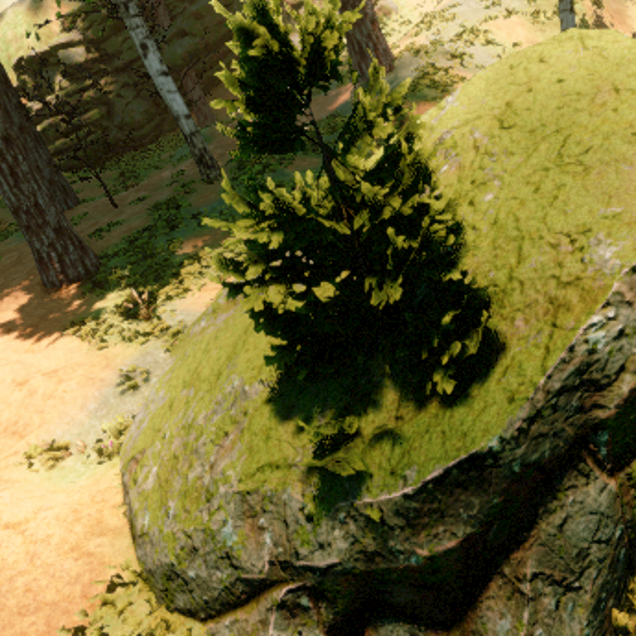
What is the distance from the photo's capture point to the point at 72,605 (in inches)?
354

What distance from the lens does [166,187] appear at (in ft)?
79.4

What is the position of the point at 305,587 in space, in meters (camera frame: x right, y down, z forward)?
(-0.11, 3.03, 6.65)

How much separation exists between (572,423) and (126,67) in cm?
3314

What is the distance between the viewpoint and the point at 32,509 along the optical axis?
1058 centimetres

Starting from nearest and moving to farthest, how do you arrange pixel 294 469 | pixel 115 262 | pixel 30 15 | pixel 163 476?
pixel 294 469
pixel 163 476
pixel 115 262
pixel 30 15

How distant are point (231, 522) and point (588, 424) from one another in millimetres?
4267

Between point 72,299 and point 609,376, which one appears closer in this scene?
point 609,376

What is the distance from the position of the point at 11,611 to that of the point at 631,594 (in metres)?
8.53

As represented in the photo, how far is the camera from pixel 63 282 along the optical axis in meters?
17.8

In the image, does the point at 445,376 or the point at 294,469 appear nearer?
the point at 445,376

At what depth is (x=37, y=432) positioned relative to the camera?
12.7m

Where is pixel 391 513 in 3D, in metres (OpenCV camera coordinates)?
(0.75, 1.92, 5.70)

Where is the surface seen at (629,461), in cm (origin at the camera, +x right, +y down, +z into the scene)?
(326, 150, 571)

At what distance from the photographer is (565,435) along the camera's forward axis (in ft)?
17.5

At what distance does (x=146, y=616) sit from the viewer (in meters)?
8.36

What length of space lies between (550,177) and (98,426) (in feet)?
32.4

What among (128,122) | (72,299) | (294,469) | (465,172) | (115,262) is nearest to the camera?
(294,469)

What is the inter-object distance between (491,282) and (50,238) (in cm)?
1445

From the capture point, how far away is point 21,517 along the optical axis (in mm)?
10518

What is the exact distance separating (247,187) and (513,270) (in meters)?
2.92

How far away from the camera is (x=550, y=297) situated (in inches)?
220

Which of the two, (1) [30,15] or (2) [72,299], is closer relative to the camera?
(2) [72,299]
